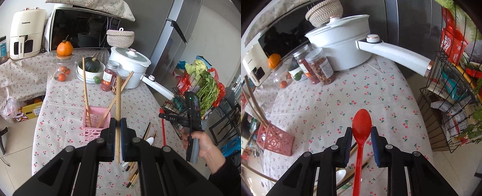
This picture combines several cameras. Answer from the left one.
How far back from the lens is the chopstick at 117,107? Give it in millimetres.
134

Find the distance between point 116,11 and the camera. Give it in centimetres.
44.3

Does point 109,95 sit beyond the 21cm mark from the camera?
Yes

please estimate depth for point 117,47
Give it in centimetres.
51.7

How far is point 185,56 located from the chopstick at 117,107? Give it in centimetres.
294.3

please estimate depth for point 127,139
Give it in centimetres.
7.7

